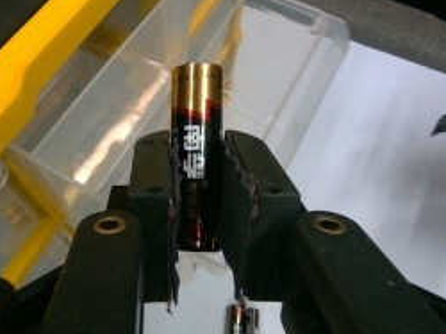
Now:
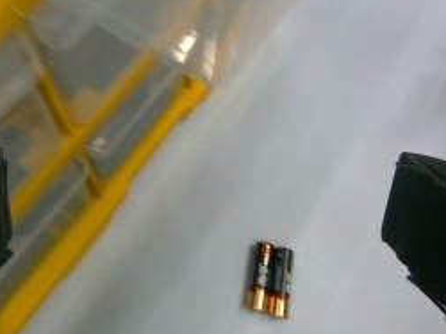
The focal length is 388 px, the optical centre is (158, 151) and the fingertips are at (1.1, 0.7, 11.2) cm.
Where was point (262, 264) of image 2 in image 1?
[236, 323]
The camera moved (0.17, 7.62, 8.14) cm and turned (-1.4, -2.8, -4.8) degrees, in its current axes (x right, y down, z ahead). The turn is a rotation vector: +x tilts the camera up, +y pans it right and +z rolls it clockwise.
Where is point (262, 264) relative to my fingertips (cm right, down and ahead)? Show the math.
Same point in image 1: (236, 323)
Lens distortion: small
With the camera's turn undone = (236, 323) rotated by (1.4, 2.8, 4.8) degrees = (241, 320)
Shift in y = 320 - 264 = 56 px
Pixels from centre = 320 - 151 = 169 px
Depth = (focal length · move down - pixels from centre · move ahead) / shift = (388 · 7.62 - 169 · 8.14) / 56 = (2956.56 - 1375.66) / 56 = 1580.9 / 56 = 28.2 cm
Right of the camera = (x - centre x) · depth / focal length = (262 - 158) · 28.2 / 388 = 7.6 cm
Down from the camera = (y - centre y) · depth / focal length = (264 - 151) · 28.2 / 388 = 8.2 cm
From the fingertips = (right, down, depth) - fingertips = (7.6, 8.2, 28.2) - (1.1, 0.7, 11.2) = (6.5, 7.5, 17.0) cm
If I closed now, would that point be between the fingertips? no
